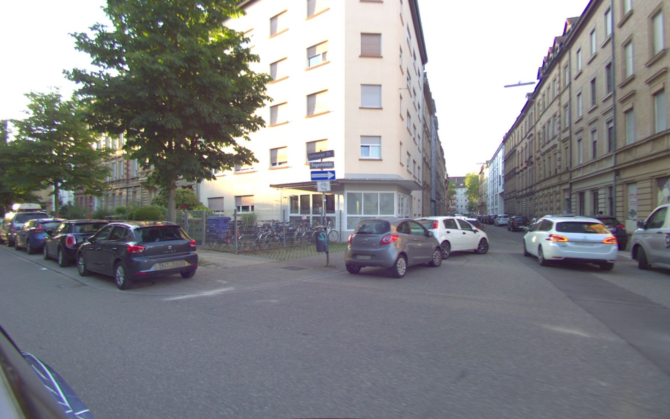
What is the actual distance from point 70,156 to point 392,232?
63.4 feet

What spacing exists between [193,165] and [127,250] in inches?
114

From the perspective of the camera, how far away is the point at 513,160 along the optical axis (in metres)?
55.6

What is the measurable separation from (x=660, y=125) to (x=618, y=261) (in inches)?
485

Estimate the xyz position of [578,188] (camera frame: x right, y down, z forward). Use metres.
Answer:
(19.04, -1.50, 26.67)

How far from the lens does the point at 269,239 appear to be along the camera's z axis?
15.4m

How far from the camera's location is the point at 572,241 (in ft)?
30.1

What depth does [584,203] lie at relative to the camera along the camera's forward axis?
86.6ft

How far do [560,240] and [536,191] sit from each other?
116 ft

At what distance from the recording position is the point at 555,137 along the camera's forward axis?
3204 centimetres

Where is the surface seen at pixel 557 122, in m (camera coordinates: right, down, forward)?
(20.58, -7.52, 31.54)

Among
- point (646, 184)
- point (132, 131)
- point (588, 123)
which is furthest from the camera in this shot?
point (588, 123)

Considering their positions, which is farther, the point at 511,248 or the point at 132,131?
the point at 511,248

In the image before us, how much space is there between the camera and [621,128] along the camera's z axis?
775 inches

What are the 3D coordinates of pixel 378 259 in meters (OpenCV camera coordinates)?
(1.20, 1.23, 8.52)

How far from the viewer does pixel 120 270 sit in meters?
7.51

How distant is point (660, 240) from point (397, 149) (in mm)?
12339

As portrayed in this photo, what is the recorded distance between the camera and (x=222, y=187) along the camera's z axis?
26466mm

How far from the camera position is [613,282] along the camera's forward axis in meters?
7.93

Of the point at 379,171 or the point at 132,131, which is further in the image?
the point at 379,171

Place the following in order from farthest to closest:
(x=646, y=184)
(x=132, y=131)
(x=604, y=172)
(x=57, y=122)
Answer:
(x=604, y=172) → (x=57, y=122) → (x=646, y=184) → (x=132, y=131)

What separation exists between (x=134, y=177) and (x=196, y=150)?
103 ft

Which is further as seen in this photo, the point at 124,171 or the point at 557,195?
the point at 124,171
